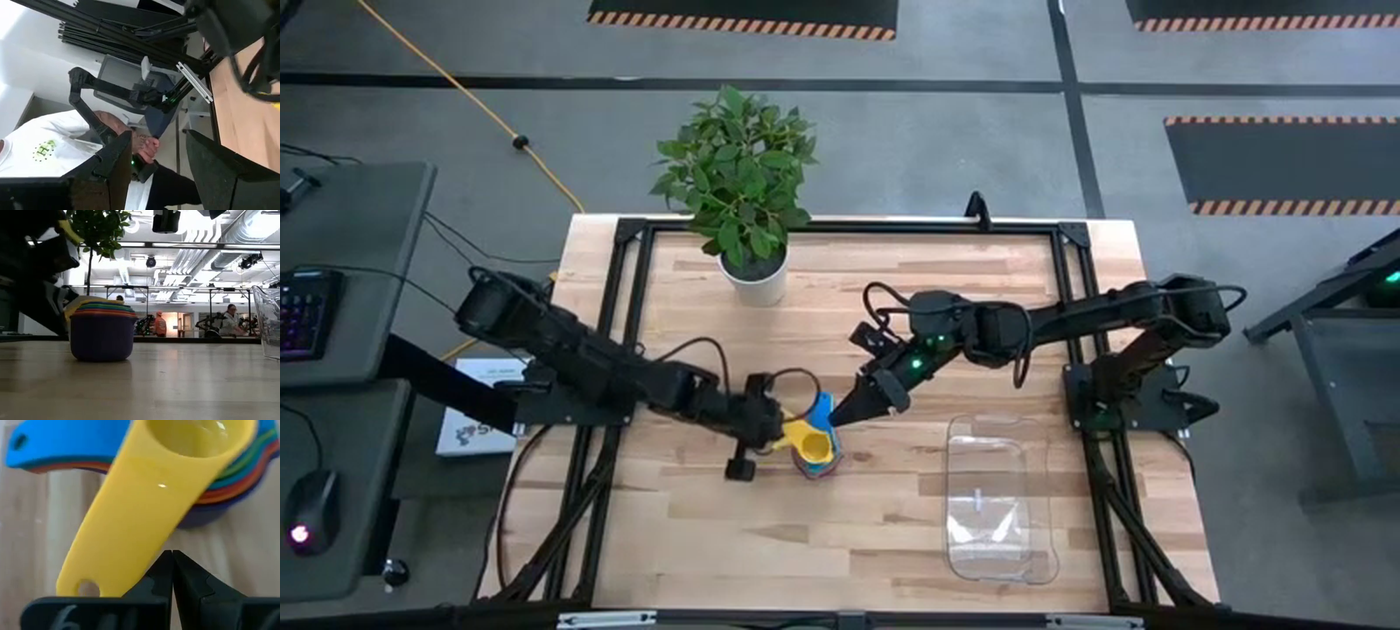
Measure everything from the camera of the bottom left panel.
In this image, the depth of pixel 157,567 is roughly 8 cm.
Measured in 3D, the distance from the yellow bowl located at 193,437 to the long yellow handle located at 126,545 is 6 cm.
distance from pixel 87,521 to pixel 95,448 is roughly 4 cm
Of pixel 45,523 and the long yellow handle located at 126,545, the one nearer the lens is the long yellow handle located at 126,545.
